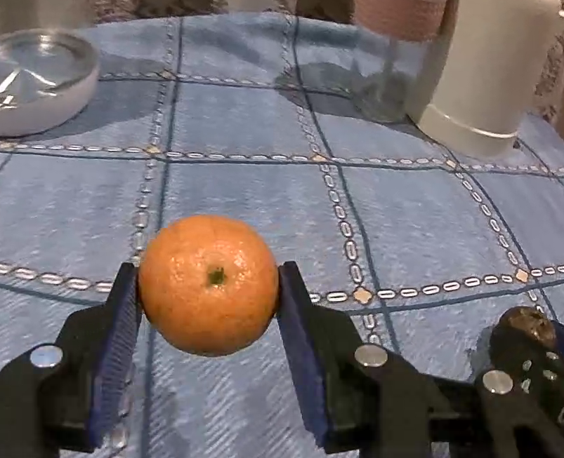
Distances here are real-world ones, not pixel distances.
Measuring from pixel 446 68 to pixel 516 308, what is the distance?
0.780 feet

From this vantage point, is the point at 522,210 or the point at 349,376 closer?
the point at 349,376

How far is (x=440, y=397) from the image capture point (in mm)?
79

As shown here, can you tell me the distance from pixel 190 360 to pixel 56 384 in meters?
0.133

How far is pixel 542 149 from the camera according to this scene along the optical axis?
1.397 feet

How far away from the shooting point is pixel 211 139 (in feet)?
1.096

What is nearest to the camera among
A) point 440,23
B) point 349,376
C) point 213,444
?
point 349,376

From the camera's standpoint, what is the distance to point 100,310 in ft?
0.315

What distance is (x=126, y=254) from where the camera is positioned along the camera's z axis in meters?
0.236

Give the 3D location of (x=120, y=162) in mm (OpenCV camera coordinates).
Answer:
(-117, -47, 296)

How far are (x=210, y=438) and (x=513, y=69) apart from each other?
1.217ft

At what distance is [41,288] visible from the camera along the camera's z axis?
20.6 centimetres

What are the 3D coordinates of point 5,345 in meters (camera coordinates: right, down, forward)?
(-0.133, 0.064, 0.178)

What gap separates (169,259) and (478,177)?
32.2 cm

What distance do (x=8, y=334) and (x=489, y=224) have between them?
325mm

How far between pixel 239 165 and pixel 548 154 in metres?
0.352

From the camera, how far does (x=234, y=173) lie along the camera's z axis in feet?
1.005

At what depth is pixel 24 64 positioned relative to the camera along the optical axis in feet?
1.037

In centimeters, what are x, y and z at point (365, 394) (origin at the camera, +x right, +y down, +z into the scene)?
(1.7, 3.3, 8.0)

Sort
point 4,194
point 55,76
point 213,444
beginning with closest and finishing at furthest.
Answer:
1. point 213,444
2. point 4,194
3. point 55,76

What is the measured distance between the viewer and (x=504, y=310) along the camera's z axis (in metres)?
0.252

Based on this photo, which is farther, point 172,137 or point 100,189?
point 172,137

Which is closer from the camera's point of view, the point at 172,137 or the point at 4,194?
the point at 4,194
